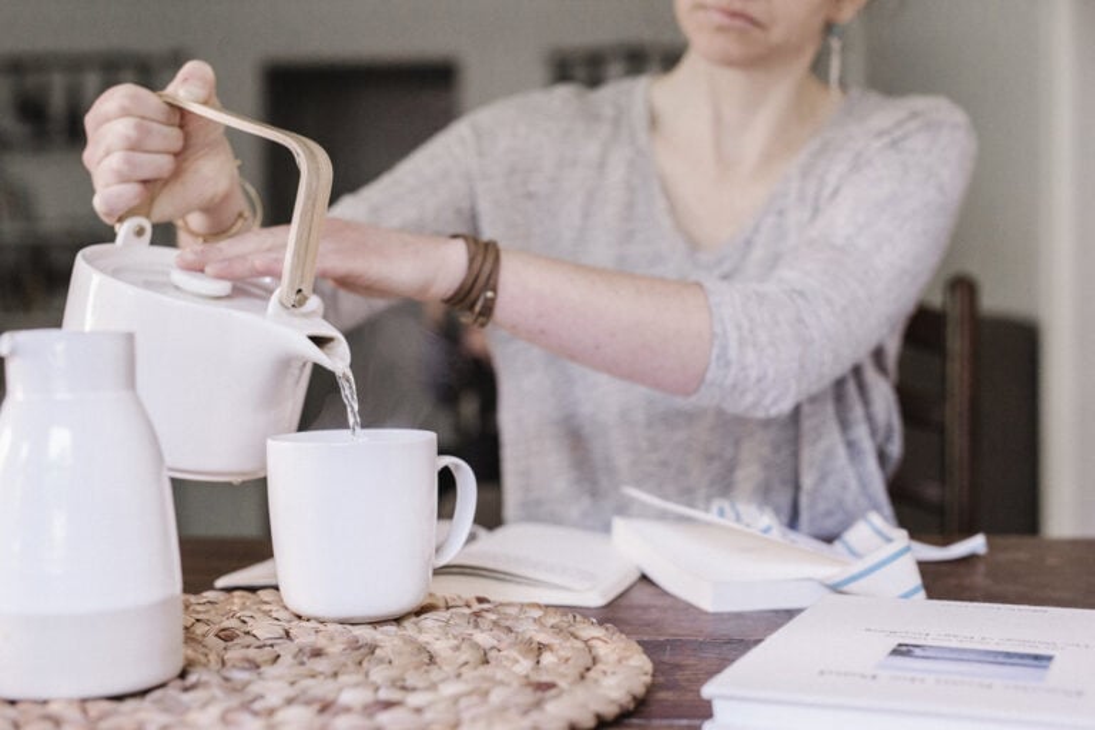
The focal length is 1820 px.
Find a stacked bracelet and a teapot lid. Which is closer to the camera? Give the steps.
Stacked bracelet: at (478, 283), depth ≈ 114.2 cm
Teapot lid: at (168, 275), depth ≈ 97.9 cm
Comparison: 97.9 < 114.2
Answer: teapot lid
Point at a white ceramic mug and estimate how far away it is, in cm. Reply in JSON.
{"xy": [361, 519], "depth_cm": 88.6}
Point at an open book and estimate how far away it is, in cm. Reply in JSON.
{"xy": [513, 568], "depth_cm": 104.8}
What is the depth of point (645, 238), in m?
1.498
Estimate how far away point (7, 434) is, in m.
0.784
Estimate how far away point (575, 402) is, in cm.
151.6
